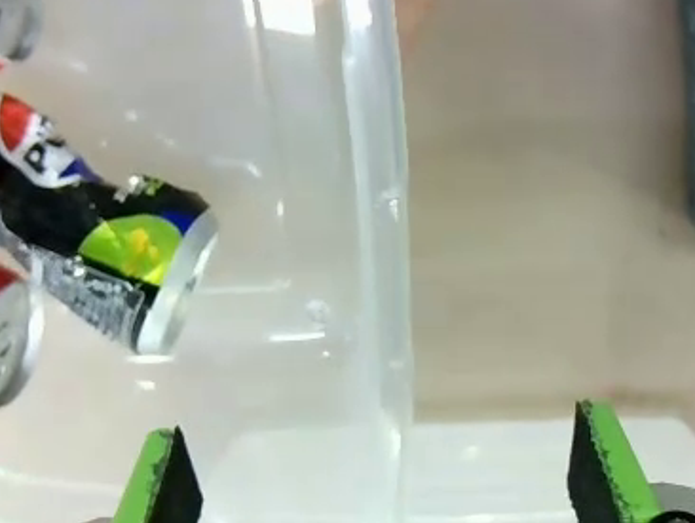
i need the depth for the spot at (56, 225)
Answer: roughly 180mm
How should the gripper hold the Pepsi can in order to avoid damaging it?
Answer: Gently, around its sides, without crushing it.
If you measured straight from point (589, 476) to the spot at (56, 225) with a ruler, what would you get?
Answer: roughly 149mm
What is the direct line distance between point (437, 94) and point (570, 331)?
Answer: roughly 147mm
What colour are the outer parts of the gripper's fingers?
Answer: The outer parts of the gripper's fingers are bright green.
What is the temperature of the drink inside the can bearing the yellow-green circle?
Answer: The photo cannot show that.
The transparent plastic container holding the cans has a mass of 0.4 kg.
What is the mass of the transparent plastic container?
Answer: 0.4 kg
